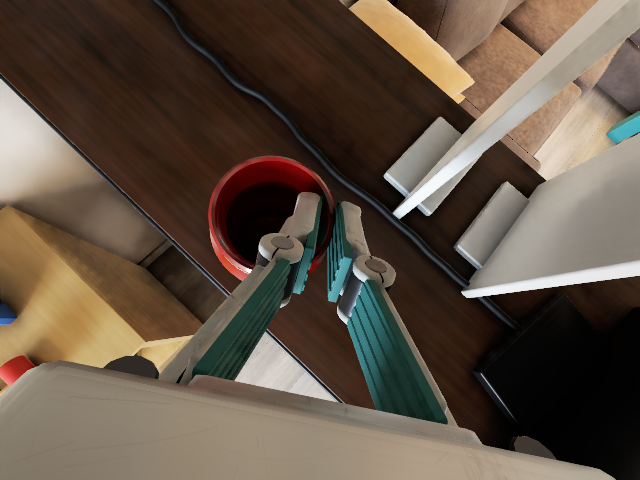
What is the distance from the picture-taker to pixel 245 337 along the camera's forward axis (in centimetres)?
9.3

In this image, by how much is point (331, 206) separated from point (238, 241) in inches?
3.10

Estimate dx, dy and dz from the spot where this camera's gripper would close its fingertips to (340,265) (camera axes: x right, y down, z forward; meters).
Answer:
(0.006, 0.015, -0.039)

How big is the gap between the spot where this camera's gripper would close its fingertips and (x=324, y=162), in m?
0.110

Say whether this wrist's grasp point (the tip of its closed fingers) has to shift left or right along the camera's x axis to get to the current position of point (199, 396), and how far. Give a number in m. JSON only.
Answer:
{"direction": "left", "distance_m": 0.020}

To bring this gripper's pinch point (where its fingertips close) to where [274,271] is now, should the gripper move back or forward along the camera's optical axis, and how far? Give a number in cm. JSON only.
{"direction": "back", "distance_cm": 6.2}

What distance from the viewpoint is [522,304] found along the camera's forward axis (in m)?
0.268

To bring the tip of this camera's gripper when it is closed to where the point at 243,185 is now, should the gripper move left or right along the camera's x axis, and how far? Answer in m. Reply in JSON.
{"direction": "left", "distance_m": 0.045}

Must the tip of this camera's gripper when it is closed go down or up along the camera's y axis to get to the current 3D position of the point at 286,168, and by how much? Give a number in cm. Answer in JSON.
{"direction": "up", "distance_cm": 3.4}

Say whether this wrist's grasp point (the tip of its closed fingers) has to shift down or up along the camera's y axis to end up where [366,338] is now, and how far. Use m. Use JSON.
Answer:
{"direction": "down", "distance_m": 0.038}

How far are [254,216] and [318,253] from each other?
0.253 ft

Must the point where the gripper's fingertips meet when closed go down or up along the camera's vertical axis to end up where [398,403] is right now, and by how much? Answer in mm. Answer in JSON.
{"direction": "down", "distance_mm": 49}

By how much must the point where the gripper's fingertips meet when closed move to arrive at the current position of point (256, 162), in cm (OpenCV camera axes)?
(-3.5, -3.5, 0.0)

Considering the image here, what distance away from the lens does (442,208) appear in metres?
0.278

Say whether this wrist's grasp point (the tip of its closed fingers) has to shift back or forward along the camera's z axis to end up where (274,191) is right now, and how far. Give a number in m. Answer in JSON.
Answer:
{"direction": "forward", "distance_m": 0.049}

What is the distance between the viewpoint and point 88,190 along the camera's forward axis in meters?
0.799

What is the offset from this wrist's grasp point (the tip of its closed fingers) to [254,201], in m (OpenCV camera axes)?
(-0.046, -0.021, 0.050)

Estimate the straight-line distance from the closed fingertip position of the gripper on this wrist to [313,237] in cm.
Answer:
3.6

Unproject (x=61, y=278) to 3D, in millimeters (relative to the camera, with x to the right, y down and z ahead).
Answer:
(-482, 72, 620)

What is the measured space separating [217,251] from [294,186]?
63mm
